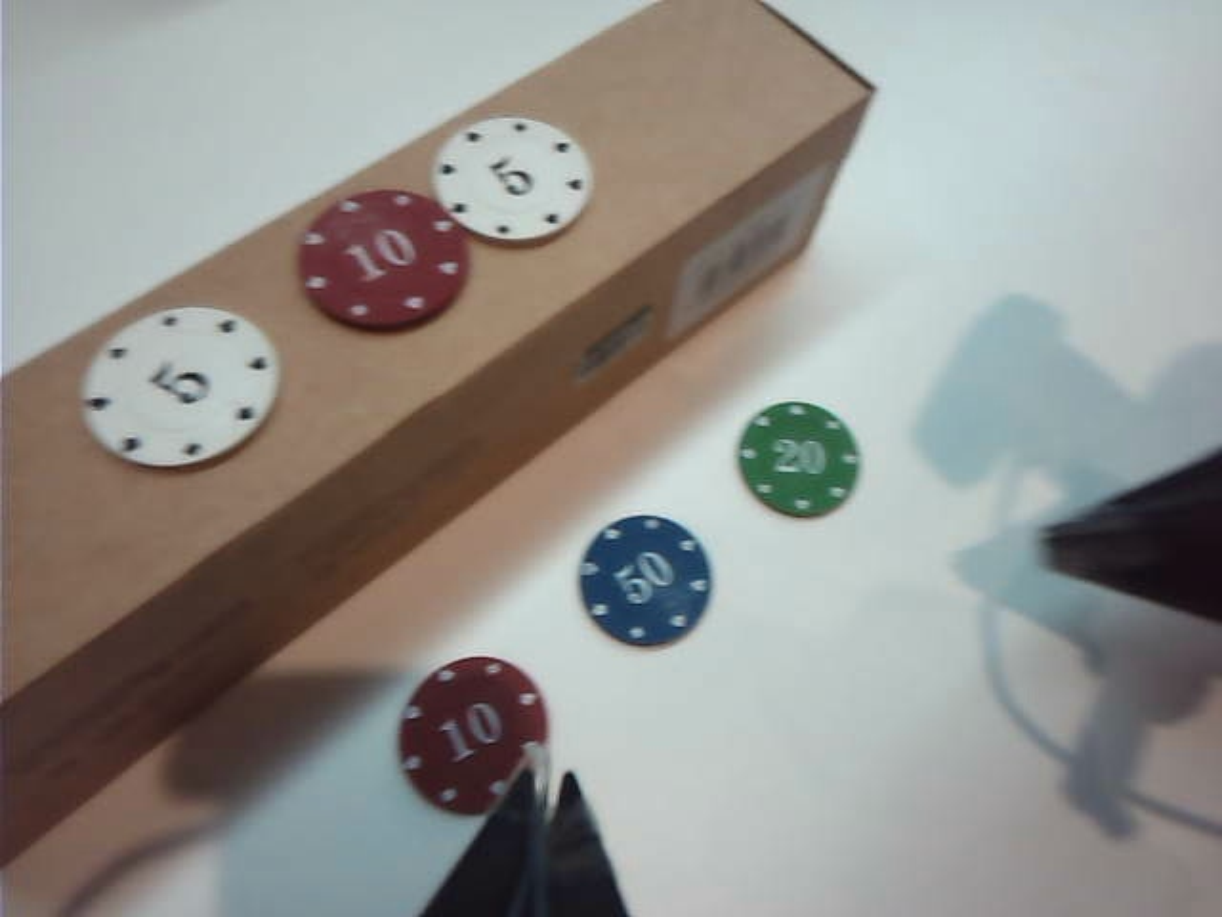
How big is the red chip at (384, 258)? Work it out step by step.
Actual span: about 3.8 cm
Edge pixels: (300, 258), (466, 258)
Span in pixels = 466 - 300 = 166 px
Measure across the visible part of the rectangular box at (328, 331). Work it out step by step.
Actual span: about 8.7 cm
Edge pixels: (253, 234), (462, 506)
Span in pixels = sqrt((462 - 253)^2 + (506 - 234)^2) = 343 px
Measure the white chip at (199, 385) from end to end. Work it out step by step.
Actual span: about 3.9 cm
Edge pixels: (83, 385), (277, 385)
Span in pixels = 277 - 83 = 194 px
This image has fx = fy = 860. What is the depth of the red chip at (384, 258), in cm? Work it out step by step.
Depth = focal length * actual span / span in pixels = 860 * 3.8 / 166 = 19.7 cm
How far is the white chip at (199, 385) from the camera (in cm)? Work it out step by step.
Depth = focal length * actual span / span in pixels = 860 * 3.9 / 194 = 17.3 cm
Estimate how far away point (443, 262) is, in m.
0.203
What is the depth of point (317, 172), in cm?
29.5
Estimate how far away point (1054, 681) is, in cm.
24.8
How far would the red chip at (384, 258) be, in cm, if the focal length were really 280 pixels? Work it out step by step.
Depth = focal length * actual span / span in pixels = 280 * 3.8 / 166 = 6.4 cm
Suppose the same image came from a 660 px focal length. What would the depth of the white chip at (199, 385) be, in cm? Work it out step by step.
Depth = focal length * actual span / span in pixels = 660 * 3.9 / 194 = 13.3 cm
